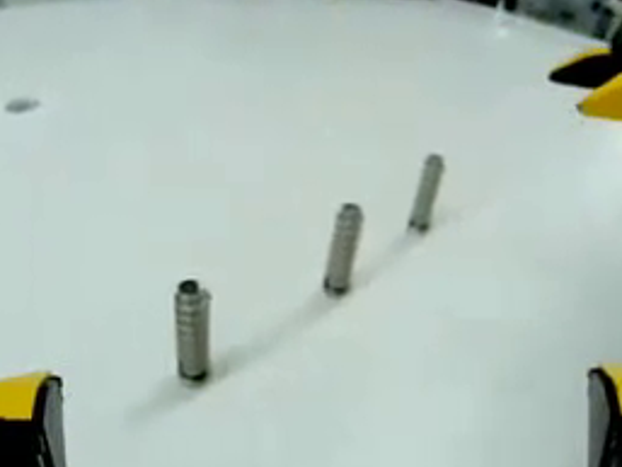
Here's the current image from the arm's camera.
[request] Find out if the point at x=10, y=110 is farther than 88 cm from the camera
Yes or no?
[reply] no
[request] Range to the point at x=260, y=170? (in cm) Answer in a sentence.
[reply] The point at x=260, y=170 appears at a camera distance of 41.9 cm.
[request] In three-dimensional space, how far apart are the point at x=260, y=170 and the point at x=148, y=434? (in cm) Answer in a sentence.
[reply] Going straight from the point at x=260, y=170 to the point at x=148, y=434 covers 25.5 cm.
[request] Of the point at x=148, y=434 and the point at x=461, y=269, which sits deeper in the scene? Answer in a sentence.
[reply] From the camera's viewpoint, the farther of the point at x=148, y=434 and the point at x=461, y=269 is the point at x=461, y=269.
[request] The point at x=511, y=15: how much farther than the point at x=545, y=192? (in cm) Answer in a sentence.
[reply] Along the depth axis, the point at x=511, y=15 lies beyond the point at x=545, y=192 by 101.4 cm.
